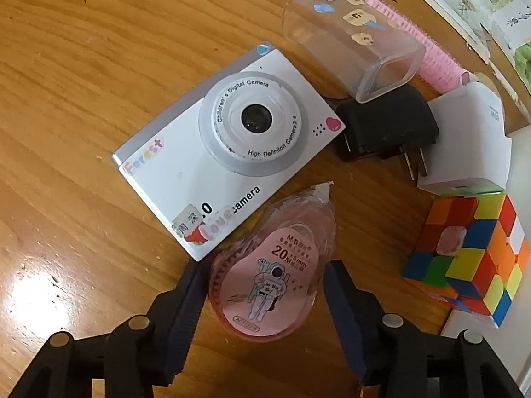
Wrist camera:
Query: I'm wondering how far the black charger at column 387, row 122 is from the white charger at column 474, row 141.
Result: About 4.8 centimetres, straight-line.
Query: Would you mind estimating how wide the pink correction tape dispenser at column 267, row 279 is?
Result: The pink correction tape dispenser at column 267, row 279: about 3.8 centimetres.
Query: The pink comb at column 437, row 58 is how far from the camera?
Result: Roughly 14.2 centimetres.
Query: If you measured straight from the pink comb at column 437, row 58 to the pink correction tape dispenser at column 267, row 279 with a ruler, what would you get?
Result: Estimated: 16.8 centimetres.
